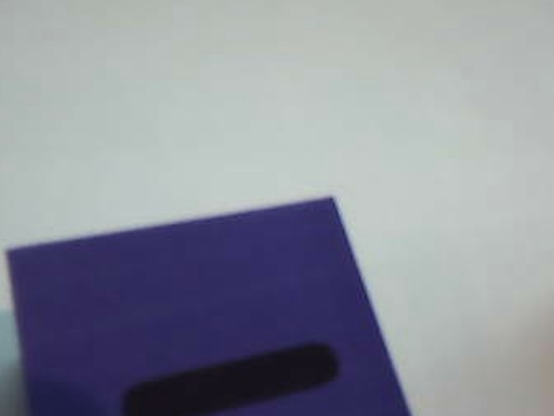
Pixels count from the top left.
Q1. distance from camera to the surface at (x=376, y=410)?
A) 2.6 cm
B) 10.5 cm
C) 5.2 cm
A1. B)

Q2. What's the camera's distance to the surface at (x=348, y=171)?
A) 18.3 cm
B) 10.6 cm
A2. A)

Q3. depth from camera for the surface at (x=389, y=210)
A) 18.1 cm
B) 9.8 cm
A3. A)

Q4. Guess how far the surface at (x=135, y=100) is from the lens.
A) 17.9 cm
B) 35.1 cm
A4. A)

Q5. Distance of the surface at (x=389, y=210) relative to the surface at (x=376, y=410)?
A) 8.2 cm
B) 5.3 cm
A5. A)

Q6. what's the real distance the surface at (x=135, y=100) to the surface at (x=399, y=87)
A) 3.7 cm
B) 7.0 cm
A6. B)

